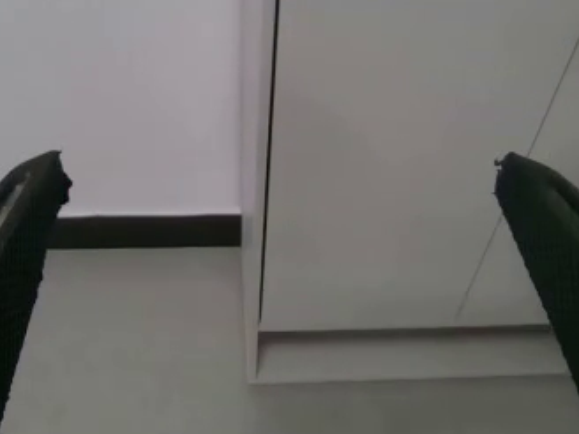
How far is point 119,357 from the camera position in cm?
69.0

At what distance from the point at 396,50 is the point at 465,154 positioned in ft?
0.388

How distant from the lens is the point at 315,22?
1.203ft

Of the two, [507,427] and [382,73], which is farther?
[507,427]

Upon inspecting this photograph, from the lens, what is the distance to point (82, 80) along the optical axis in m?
0.617

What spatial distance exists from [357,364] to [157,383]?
9.50 inches

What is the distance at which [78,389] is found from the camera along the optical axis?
0.658 m

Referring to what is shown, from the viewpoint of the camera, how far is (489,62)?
1.344 feet

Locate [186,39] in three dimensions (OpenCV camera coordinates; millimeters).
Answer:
(-113, -191, 601)

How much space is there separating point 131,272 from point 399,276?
0.378m

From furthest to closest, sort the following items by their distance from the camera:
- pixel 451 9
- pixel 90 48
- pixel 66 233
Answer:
pixel 66 233, pixel 90 48, pixel 451 9

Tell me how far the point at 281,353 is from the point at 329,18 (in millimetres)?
445

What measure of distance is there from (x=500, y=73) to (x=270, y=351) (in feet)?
1.400

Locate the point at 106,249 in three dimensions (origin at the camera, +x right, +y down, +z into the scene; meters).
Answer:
(-0.259, 0.046, 0.786)

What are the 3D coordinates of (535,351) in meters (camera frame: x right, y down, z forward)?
(0.309, 0.171, 0.765)

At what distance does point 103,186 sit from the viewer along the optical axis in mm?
720

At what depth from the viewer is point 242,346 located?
724 millimetres

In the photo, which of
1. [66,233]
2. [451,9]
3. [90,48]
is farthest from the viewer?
[66,233]

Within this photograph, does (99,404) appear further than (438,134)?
Yes

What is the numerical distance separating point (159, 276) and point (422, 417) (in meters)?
0.374

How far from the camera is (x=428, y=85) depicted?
1.363 feet

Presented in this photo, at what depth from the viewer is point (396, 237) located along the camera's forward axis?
0.528 meters

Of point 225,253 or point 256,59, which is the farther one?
point 225,253
